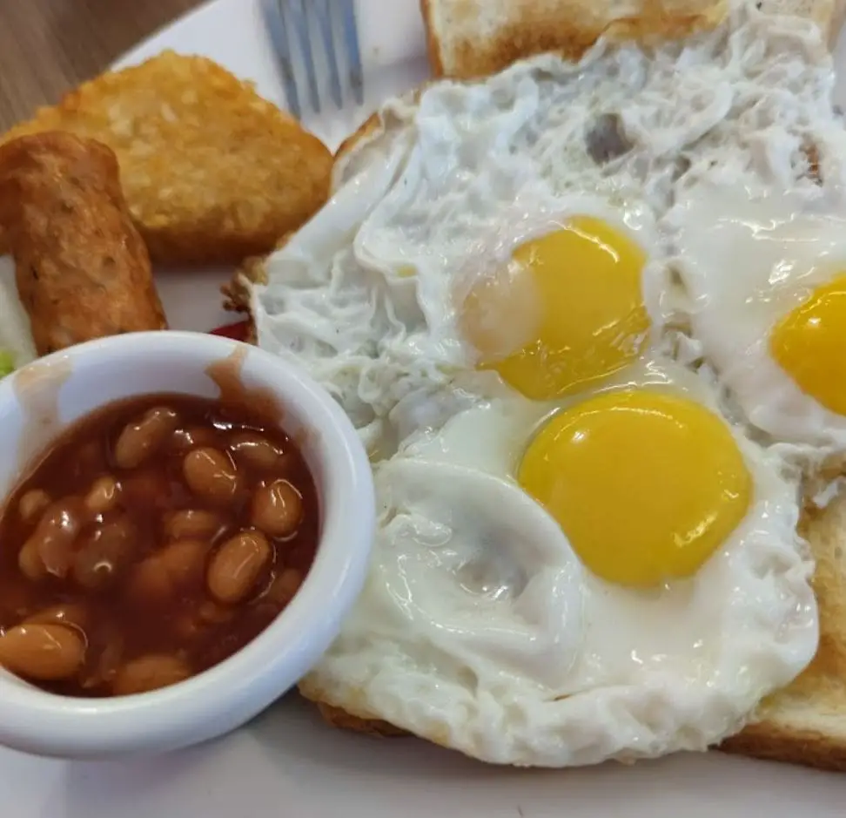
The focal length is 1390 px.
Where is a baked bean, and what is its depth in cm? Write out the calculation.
Location: (52, 541)
Edges: (30, 578), (77, 497)
Size in pixels = sqrt((77 - 30)^2 + (578 - 497)^2) = 94 px
Actual size ≈ 1.5 cm
Distance from the camera = focal length * actual size / size in pixels = 1390 * 1.5 / 94 = 22.2 cm
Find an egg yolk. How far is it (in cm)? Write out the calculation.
Location: (640, 483)
Edges: (525, 454), (746, 511)
Size in pixels = sqrt((746 - 525)^2 + (511 - 454)^2) = 228 px
Actual size ≈ 4.1 cm
Distance from the camera = focal length * actual size / size in pixels = 1390 * 4.1 / 228 = 25.0 cm
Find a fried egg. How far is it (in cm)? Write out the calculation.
Location: (578, 580)
Edges: (306, 678), (794, 524)
Size in pixels = sqrt((794 - 306)^2 + (678 - 524)^2) = 512 px
Actual size ≈ 9.0 cm
Distance from the camera = focal length * actual size / size in pixels = 1390 * 9.0 / 512 = 24.4 cm
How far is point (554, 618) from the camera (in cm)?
23.6
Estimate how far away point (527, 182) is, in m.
0.287
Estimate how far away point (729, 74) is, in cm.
29.3
